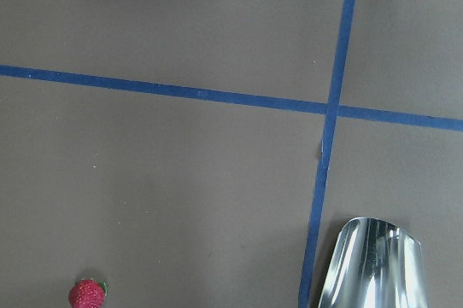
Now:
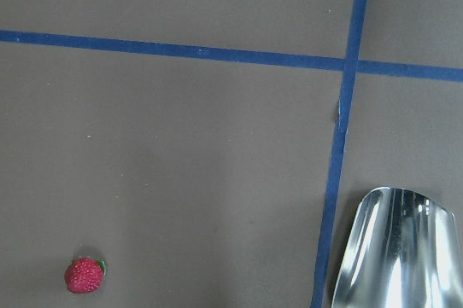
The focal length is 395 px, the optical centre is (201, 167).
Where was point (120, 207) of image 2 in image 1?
[122, 232]
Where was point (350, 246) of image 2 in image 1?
[331, 270]
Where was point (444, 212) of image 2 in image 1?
[412, 241]
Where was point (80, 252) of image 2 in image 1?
[83, 275]
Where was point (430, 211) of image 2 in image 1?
[400, 239]
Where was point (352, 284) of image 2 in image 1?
[332, 304]
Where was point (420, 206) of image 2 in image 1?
[392, 233]
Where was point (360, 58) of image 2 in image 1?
[340, 104]
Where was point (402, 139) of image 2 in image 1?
[376, 175]
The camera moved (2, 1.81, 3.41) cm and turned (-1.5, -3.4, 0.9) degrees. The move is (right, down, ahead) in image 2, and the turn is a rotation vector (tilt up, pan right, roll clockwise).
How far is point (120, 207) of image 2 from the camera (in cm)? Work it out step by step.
Same point in image 1: (122, 232)
Lens distortion: small
With the camera's turn undone = (122, 232) rotated by (1.5, 3.4, -0.9) degrees = (147, 222)
Shift in x = 147 - 120 = 27 px
Pixels from centre = 147 - 201 = -54 px
Depth = (focal length × move right - pixels from centre × move ahead) / shift = (395 × 2 - (-54) × 3.41) / 27 = (790 - (-184.14)) / 27 = 974.14 / 27 = 36.1 cm
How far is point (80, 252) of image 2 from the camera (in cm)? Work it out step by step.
Same point in image 1: (83, 275)
Lens distortion: small
With the camera's turn undone = (83, 275) rotated by (1.5, 3.4, -0.9) degrees = (110, 264)
Shift in x = 110 - 80 = 30 px
Pixels from centre = 110 - 201 = -91 px
Depth = (focal length × move right - pixels from centre × move ahead) / shift = (395 × 2 - (-91) × 3.41) / 30 = (790 - (-310.31)) / 30 = 1100.31 / 30 = 36.7 cm
